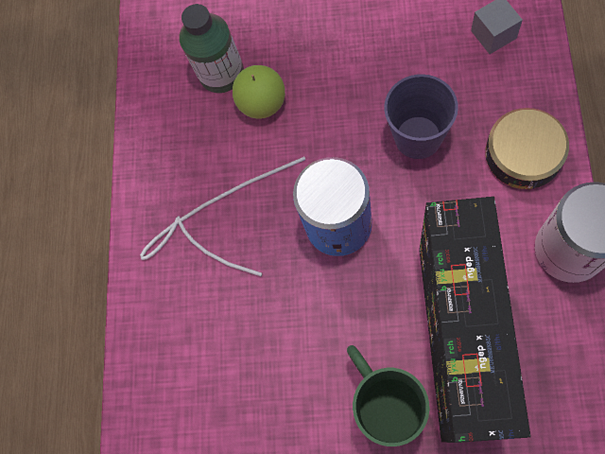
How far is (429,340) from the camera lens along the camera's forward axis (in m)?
0.718

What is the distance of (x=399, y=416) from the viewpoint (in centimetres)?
69.8

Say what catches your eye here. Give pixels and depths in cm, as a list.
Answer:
- mug (388,403): 70.3 cm
- can (586,232): 62.3 cm

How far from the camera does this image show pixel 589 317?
70.7 centimetres

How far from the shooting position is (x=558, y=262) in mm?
676

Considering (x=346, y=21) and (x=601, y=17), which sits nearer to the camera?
(x=346, y=21)

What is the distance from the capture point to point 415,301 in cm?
73.4

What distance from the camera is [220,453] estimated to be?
713 mm

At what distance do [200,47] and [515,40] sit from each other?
0.367 metres

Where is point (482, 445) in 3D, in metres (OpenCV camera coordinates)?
(0.180, 0.217, 0.684)

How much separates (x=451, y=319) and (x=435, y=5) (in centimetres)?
44.0

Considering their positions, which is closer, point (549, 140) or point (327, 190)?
point (327, 190)

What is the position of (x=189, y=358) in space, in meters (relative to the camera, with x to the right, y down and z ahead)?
(-0.121, 0.141, 0.746)

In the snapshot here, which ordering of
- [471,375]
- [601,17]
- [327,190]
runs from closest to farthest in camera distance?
[471,375], [327,190], [601,17]

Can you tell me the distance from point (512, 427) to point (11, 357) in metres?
1.321

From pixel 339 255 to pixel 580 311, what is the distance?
0.259 meters

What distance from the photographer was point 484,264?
22.71 inches

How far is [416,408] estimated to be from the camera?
698 millimetres
